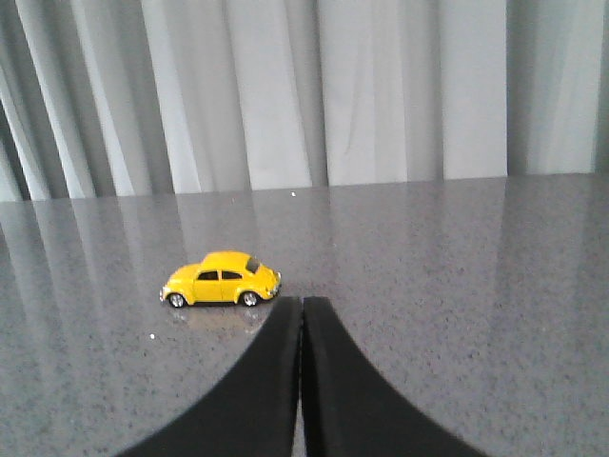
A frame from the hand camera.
How far would I have to move to get from the surface at [549, 119] to the surface at [264, 259] in a straight line?
[A] 0.286m
[B] 1.303m
[C] 0.786m
[D] 0.475m
Answer: [D]
By what amount is the surface at [161, 32] deeper than the surface at [264, 259]?
[A] 0.295m
[B] 0.671m
[C] 0.445m
[D] 0.196m
Answer: [D]
Distance of the surface at [25, 95] from the lens?
[A] 0.780m
[B] 0.393m
[C] 1.548m
[D] 0.198m
Answer: [A]
What's the depth to the surface at [294, 144]?
[A] 2.516m
[B] 1.384m
[C] 0.761m
Answer: [C]
At what distance from the camera does the surface at [301, 29] appear?
[A] 0.697m
[B] 0.362m
Answer: [A]
